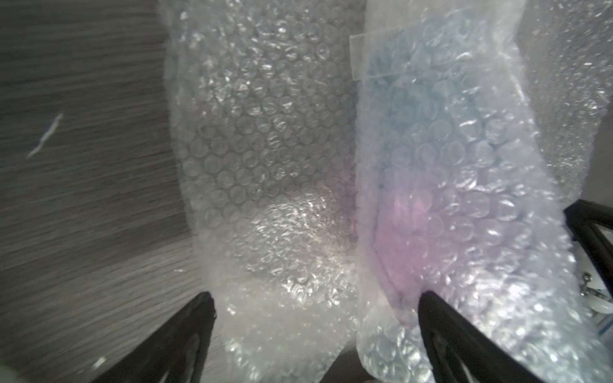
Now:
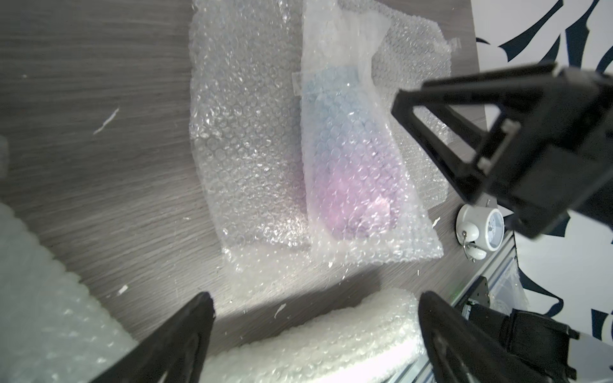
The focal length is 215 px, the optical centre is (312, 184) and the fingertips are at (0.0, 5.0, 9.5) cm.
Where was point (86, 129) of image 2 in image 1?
[16, 149]
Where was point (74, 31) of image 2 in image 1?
out of view
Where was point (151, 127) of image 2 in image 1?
[115, 141]
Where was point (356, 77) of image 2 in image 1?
[488, 38]
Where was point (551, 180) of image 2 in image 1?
out of view
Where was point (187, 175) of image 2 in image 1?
[177, 210]
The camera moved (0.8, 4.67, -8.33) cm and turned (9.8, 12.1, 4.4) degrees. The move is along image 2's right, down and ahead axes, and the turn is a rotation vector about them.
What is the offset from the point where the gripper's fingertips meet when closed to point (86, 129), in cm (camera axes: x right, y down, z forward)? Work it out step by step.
Match in image 1: (16, 149)
Lens distortion: small
Corrected for the turn = (16, 149) rotated by (-9.8, -12.1, -4.4) degrees = (-171, 214)
Shift in x = -171 - 86 = -257 px
Pixels from centre = -171 - 312 = -483 px
Depth = (focal length * move right - pixels from centre * move ahead) / shift = (215 * 0.8 - (-483) * (-8.33)) / (-257) = (172 - 4023.39) / (-257) = -3851.39 / (-257) = 15.0 cm
Right of the camera ≈ -15.9 cm
Down from the camera ≈ -3.6 cm
From the fingertips = (right, down, depth) - fingertips = (-15.9, -3.6, 15.0) - (0.0, 5.0, 9.5) = (-15.9, -8.6, 5.5) cm
Between the fingers? no
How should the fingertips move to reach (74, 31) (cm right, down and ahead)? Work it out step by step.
Match in image 1: out of view, so can't triangulate
Estimated depth ≈ 14.6 cm
Right of the camera ≈ -16.3 cm
Down from the camera ≈ -9.8 cm
From the fingertips = (right, down, depth) - fingertips = (-16.3, -9.8, 14.6) - (0.0, 5.0, 9.5) = (-16.3, -14.8, 5.1) cm
Between the fingers? no
